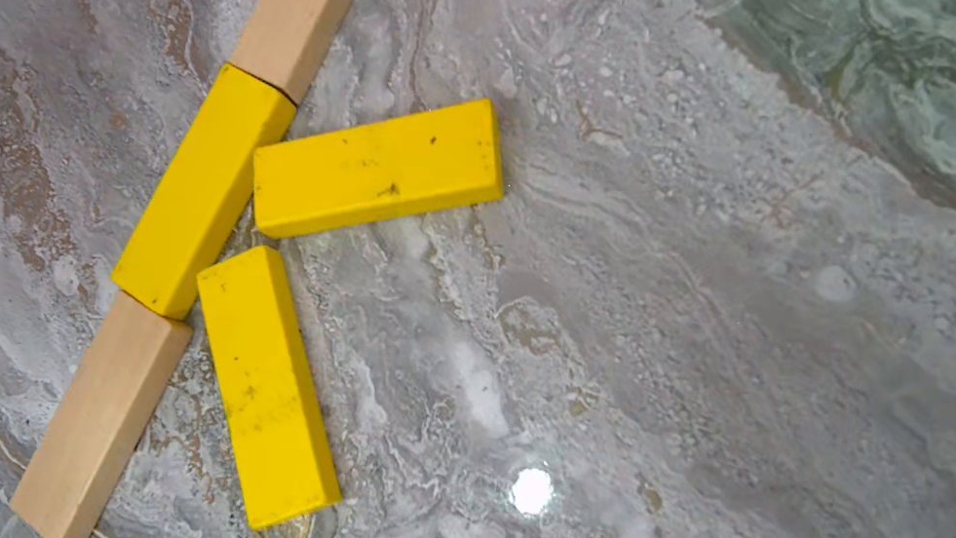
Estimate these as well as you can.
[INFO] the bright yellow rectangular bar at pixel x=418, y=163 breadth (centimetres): 3.2
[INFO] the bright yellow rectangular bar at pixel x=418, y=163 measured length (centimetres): 9.0
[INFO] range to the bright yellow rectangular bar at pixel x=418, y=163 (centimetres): 22.6
